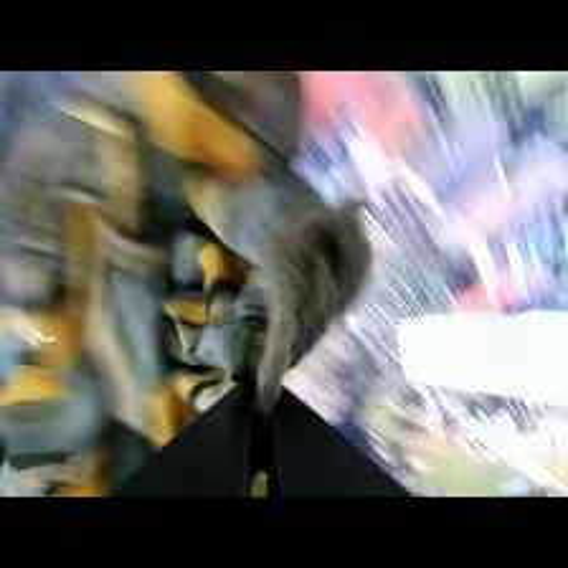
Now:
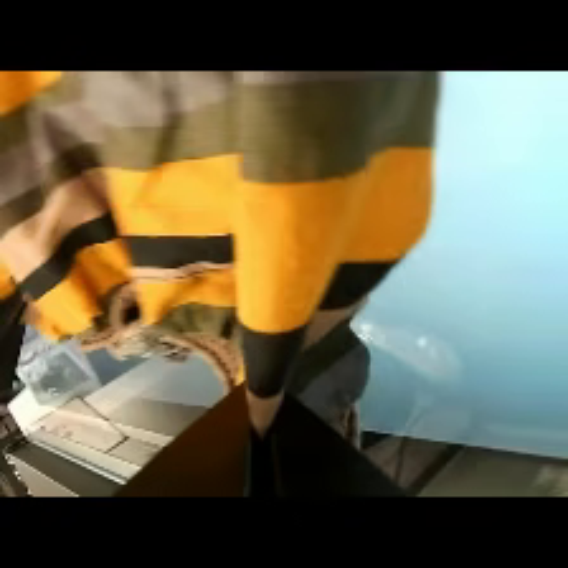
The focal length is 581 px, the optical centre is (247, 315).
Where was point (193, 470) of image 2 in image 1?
on the gripper
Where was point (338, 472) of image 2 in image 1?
on the gripper
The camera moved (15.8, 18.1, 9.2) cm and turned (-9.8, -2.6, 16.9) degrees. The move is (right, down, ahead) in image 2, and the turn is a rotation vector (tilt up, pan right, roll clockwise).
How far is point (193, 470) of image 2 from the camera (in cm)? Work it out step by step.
Match in image 1: it moves with the camera, so can't triangulate
Depth by eye ~ 10.6 cm
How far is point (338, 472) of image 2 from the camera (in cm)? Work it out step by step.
Match in image 1: it moves with the camera, so can't triangulate
Depth by eye ~ 10.5 cm
